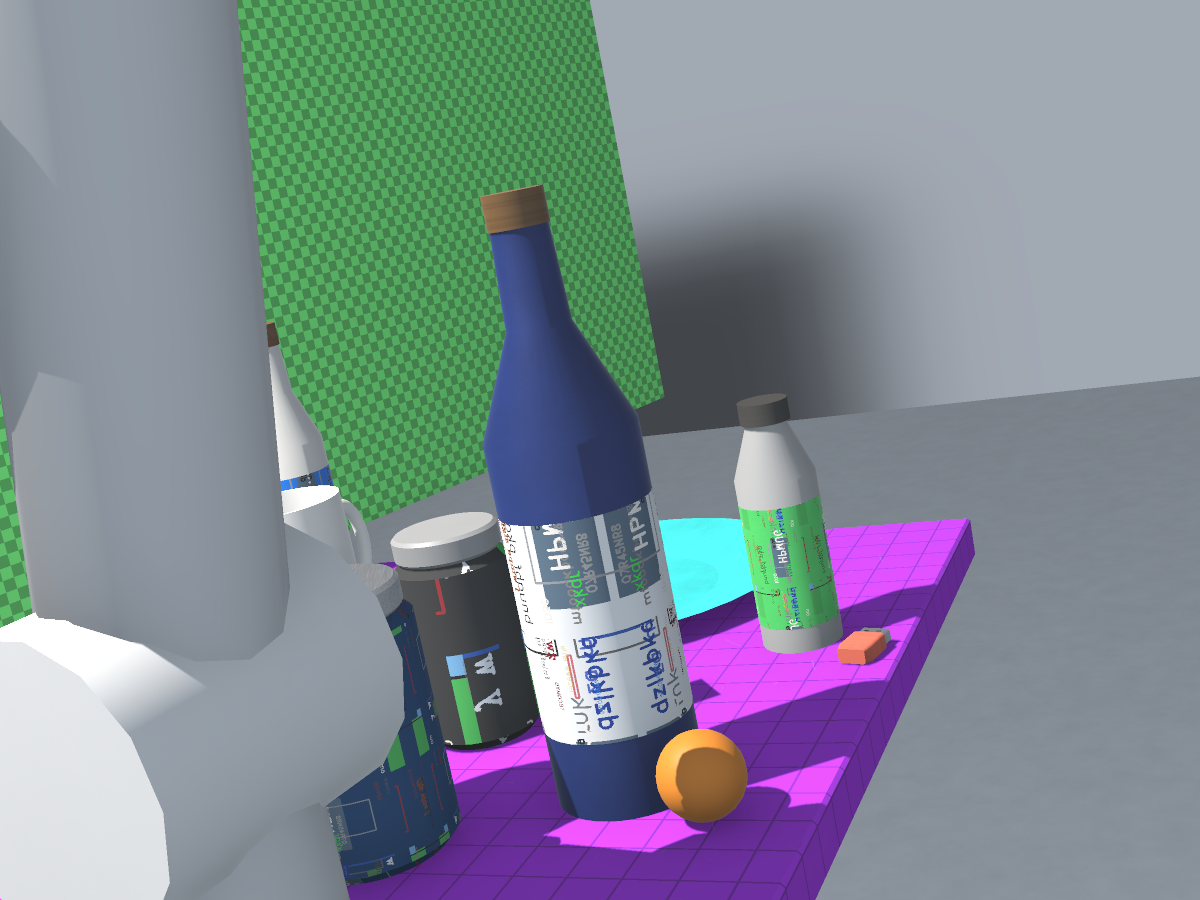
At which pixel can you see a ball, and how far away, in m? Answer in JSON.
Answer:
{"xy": [701, 775], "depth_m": 0.668}

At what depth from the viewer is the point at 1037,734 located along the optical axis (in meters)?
2.617

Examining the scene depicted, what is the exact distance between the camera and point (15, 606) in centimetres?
431.2

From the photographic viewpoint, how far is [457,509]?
17.254 ft

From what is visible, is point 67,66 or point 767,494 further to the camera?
point 767,494

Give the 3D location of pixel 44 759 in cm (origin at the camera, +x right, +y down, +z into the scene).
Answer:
(-17.4, 9.7, 46.3)

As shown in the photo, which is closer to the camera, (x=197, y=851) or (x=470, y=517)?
(x=197, y=851)

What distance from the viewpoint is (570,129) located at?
6.213 metres

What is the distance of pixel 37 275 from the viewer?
431 millimetres

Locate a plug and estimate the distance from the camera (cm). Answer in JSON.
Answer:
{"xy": [863, 645], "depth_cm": 84.0}

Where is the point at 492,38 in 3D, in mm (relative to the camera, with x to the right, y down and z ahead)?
(-428, -1637, 5865)

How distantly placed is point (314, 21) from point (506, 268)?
15.826ft

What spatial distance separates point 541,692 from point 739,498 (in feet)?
0.708

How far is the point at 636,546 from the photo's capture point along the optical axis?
68.9 cm

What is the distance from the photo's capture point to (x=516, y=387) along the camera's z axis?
26.79 inches

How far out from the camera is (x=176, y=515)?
0.456 meters

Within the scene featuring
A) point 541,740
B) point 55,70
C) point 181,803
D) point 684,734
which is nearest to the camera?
point 55,70

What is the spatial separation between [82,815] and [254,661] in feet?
0.229

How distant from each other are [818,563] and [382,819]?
0.314 m
